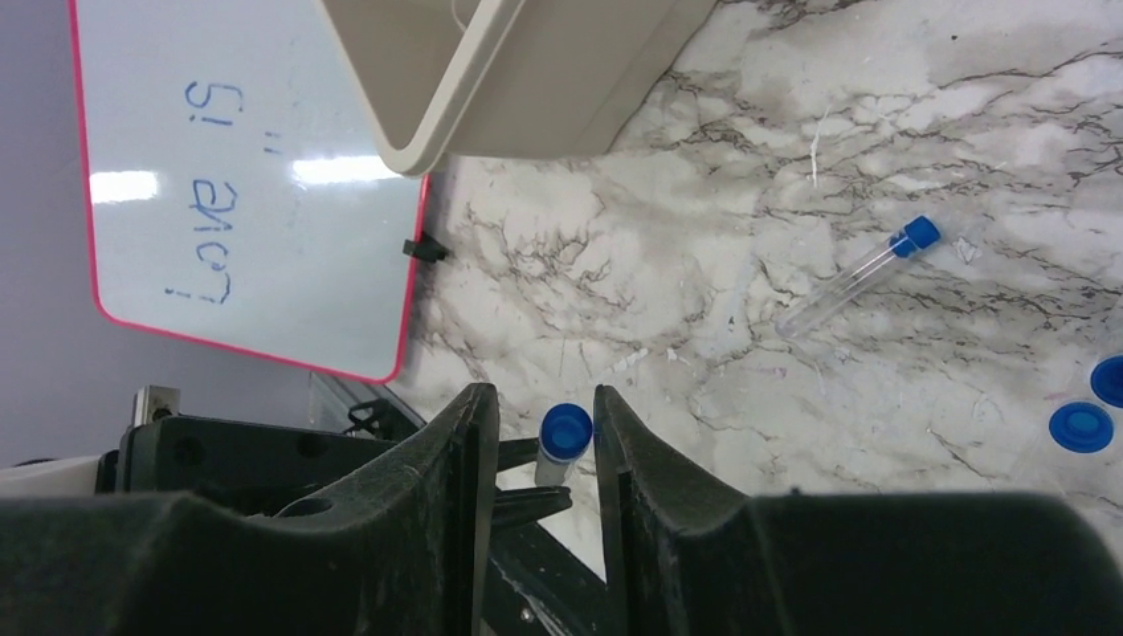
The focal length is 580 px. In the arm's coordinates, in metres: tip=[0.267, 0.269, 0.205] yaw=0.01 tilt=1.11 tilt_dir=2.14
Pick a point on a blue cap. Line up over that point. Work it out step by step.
Blue cap: at (1082, 427)
Going straight down, the gripper lands at: (838, 355)
Offset right in the image ≈ 0.096 m
Offset up in the image ≈ -0.010 m
Image right, in the arm's axes = (cos(yaw), sin(yaw)) = (cos(0.01), sin(0.01)) = (1.000, 0.010)
Image up, in the arm's axes = (-sin(yaw), cos(yaw)) = (-0.010, 1.000)
Move = offset right × image right + offset up × image up = 0.096 × (1.000, 0.010) + (-0.010) × (-0.010, 1.000) = (0.096, -0.009) m
New position = tip + move = (0.267, 0.269) + (0.096, -0.009) = (0.363, 0.260) m
Length of the move = √(0.096² + (-0.009)²) = 0.096 m
Already lined up (within 0.02 m)? 0.096 ≥ 0.02, so no
